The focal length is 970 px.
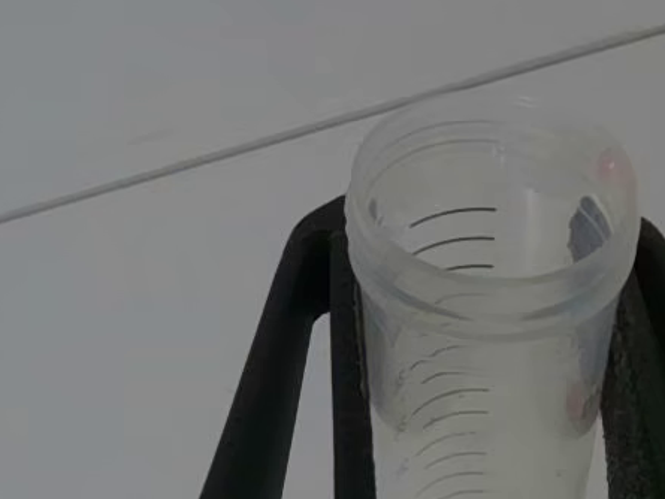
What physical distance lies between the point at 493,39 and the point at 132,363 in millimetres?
206

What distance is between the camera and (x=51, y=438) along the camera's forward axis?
0.392 metres

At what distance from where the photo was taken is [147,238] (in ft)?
1.367

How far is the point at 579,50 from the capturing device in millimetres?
407

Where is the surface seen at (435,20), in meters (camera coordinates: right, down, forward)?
(0.047, -0.102, 0.429)

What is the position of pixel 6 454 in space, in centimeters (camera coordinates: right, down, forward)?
(-12.9, 8.2, 39.4)

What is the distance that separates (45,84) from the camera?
1.515ft

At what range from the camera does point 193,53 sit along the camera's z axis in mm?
450

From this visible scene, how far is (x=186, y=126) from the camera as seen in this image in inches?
17.14

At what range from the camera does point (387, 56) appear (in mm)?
427

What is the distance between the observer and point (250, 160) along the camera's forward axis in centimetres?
42.1

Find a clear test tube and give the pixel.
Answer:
[487, 366]

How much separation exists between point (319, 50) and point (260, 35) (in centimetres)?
3.0

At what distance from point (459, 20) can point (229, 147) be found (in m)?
0.116
